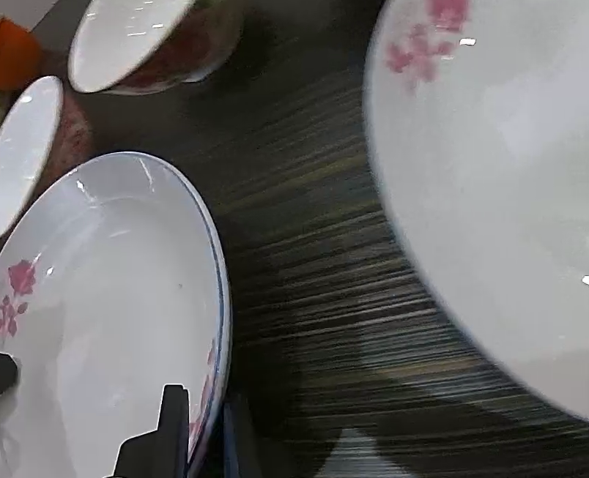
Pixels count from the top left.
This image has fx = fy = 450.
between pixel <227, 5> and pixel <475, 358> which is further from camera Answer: Comparing pixel <475, 358> and pixel <227, 5>, the more distant object is pixel <227, 5>.
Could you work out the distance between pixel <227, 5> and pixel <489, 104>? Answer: Measured in 3D, the distance from pixel <227, 5> to pixel <489, 104> is 11.8 cm.
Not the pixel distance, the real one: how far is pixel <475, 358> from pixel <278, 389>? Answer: Taking depth into account, pixel <475, 358> and pixel <278, 389> are 7.2 cm apart.
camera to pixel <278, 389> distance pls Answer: Measured from the camera, pixel <278, 389> is 15.8 cm away.
